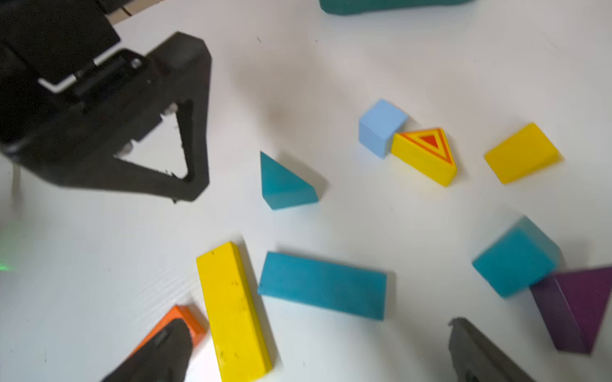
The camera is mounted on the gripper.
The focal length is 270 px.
Input: What depth would a depth sensor at the camera report for the teal wedge seen at 282,185, in centimeters? Use a full sentence.
Output: The depth at the teal wedge seen at 282,185 is 22.6 cm.
Input: Is the pale blue cube seen at 380,126 nearer the camera than the purple wedge seen at 574,305 is? True or false?
Output: false
Input: Is the yellow bar seen at 233,315 nearer than 10 cm to the camera or not? True or false?
Output: false
Input: How far from the teal wedge seen at 282,185 is the teal block seen at 515,255, in centimeters? Use a full sentence.
Output: Taking depth into account, the teal block seen at 515,255 and the teal wedge seen at 282,185 are 17.2 cm apart.
Input: how far away is the teal bar seen at 323,284 from the camera in this shot
(in centimeters) Use a full sentence.
Output: The teal bar seen at 323,284 lies at roughly 19.8 cm from the camera.
